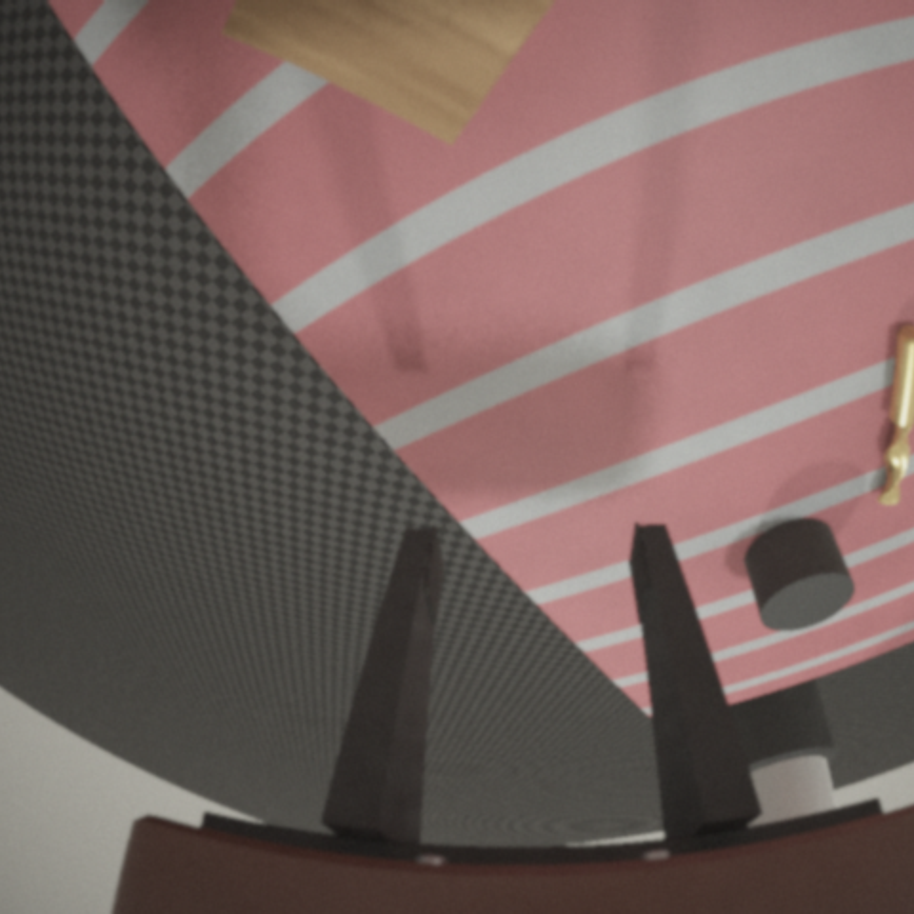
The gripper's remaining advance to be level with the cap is 11 millimeters.
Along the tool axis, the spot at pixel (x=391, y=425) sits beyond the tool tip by 33 millimeters.
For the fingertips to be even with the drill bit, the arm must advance 23 millimeters.
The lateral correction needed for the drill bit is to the right.
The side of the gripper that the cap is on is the right.
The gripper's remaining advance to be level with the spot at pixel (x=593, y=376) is 32 millimeters.
